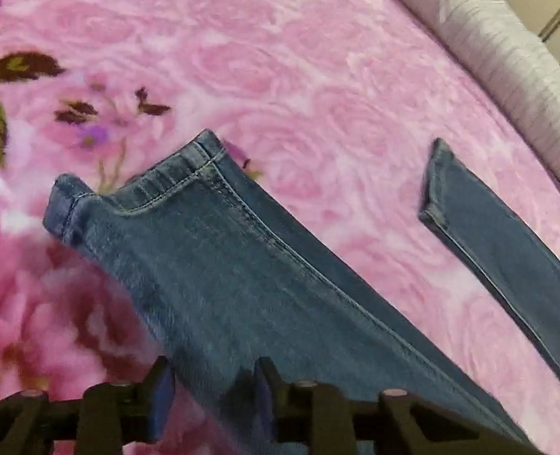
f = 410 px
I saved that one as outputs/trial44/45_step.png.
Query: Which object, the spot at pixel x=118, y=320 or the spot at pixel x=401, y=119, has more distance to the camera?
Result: The spot at pixel x=401, y=119
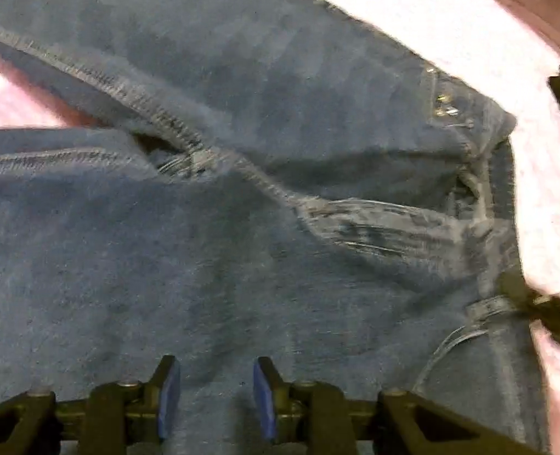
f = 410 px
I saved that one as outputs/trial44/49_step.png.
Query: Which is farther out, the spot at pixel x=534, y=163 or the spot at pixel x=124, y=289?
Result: The spot at pixel x=534, y=163
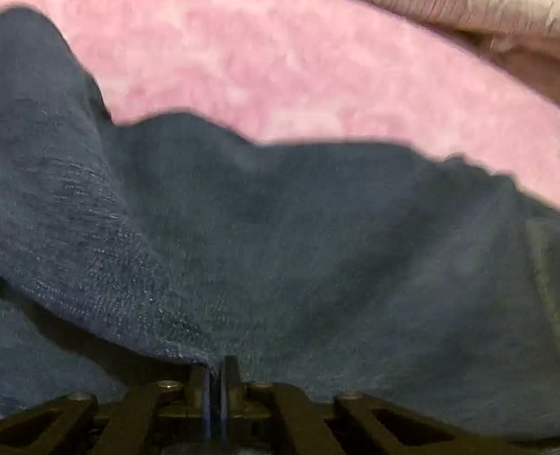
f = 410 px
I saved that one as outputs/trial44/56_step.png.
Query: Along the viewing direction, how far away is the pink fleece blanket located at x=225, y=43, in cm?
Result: Around 43.1 cm
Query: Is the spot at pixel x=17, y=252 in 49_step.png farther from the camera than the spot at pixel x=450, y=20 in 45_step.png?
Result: No
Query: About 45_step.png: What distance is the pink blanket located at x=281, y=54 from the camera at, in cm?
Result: Around 41.3 cm
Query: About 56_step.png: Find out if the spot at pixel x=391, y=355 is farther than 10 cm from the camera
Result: Yes
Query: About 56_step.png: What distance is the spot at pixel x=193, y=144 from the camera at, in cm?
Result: Around 24.5 cm
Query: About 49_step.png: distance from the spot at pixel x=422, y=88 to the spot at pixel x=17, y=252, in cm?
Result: Around 33.8 cm
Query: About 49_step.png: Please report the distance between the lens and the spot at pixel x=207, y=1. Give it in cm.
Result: Around 28.6 cm
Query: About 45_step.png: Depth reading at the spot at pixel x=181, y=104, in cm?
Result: Around 29.3 cm
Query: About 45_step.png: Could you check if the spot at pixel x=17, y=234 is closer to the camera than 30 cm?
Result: Yes
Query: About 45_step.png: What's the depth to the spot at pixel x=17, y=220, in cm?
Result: Around 18.7 cm
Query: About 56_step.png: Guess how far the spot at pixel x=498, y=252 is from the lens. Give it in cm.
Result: Around 26.3 cm
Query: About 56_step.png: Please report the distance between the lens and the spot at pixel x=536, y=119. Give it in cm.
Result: Around 65.0 cm
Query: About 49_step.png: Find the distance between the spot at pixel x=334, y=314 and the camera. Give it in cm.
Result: Around 22.9 cm
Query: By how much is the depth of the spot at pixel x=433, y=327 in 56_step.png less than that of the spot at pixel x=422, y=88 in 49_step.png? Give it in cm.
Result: 12.2 cm
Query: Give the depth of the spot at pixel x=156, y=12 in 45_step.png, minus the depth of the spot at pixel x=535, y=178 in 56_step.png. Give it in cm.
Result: -12.8 cm
